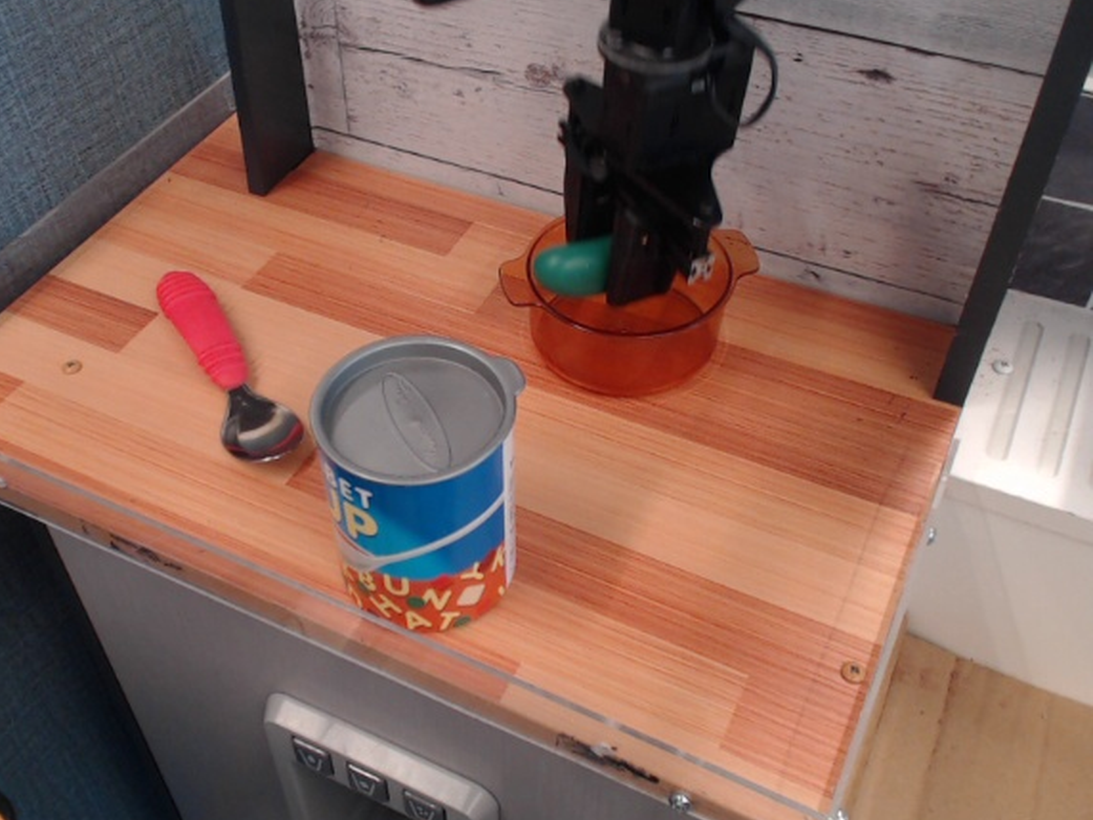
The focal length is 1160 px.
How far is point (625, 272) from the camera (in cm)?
45.1
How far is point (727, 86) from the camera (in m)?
0.420
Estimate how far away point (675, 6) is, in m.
0.384
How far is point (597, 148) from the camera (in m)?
0.460
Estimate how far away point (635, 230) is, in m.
0.433
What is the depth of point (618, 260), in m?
0.453
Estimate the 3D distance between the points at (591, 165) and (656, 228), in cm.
4.6
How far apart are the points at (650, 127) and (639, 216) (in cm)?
3.4
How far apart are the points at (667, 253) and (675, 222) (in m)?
0.012
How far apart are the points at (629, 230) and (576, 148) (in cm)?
4.8
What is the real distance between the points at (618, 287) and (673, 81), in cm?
8.8
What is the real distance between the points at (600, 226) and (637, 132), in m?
0.071
